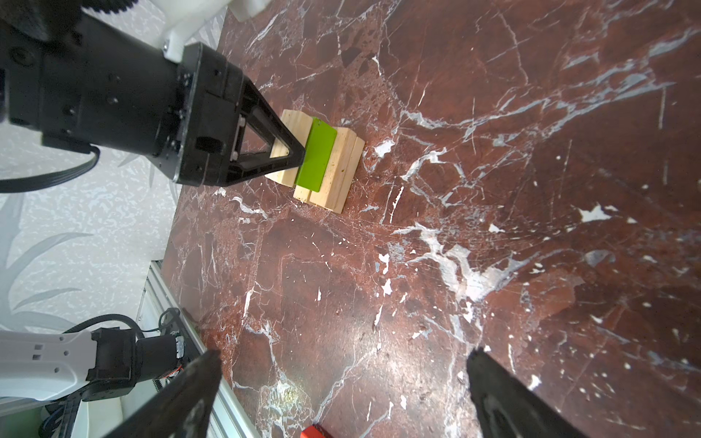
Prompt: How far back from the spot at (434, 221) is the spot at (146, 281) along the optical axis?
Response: ~46.9 centimeters

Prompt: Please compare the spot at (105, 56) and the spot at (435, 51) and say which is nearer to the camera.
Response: the spot at (105, 56)

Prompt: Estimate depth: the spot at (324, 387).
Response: ~24.5 centimeters

